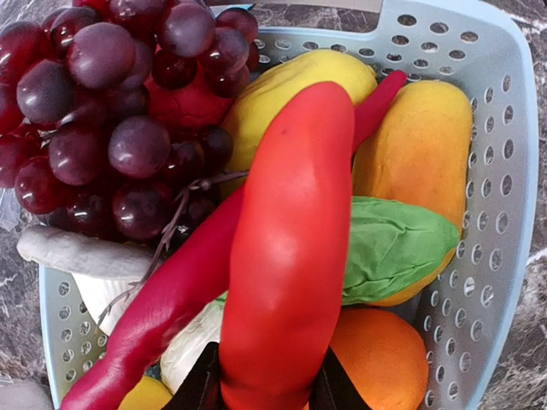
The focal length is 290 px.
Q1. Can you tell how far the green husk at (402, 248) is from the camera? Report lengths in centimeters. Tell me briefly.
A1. Roughly 8.6 centimeters from the viewpoint.

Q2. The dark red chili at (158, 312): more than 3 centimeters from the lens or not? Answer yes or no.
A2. Yes

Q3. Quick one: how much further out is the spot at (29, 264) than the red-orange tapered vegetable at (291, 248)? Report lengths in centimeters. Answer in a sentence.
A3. The spot at (29, 264) sits 16.9 centimeters further back.

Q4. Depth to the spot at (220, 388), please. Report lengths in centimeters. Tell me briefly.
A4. Around 7.9 centimeters.

